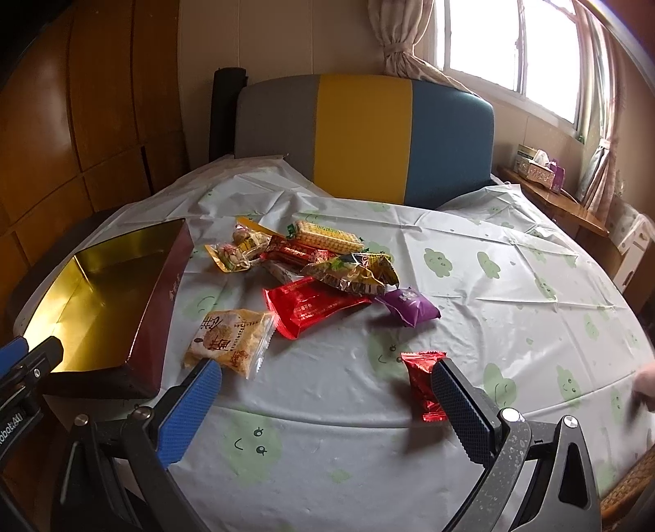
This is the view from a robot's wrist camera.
Question: What distance is the surface at (223, 202) from the camera at, in centimeters?
Answer: Approximately 49.1 cm.

Question: Which one is closer up, the surface at (164, 278) or the surface at (190, 415)?
Answer: The surface at (190, 415).

Question: What's the camera depth reading for the surface at (118, 327), in centimeters?
Answer: Approximately 23.8 cm.

Question: Order the surface at (280, 155) and the surface at (120, 330) by distance to the camera: which is closest?
Answer: That would be the surface at (120, 330).

Question: What distance is there between the surface at (223, 202) and the surface at (280, 155), in centimeters?
Answer: 53.2 cm or so.

Question: Estimate depth: the surface at (505, 411). Report lengths in centimeters.
Answer: Somewhere near 6.3 cm.

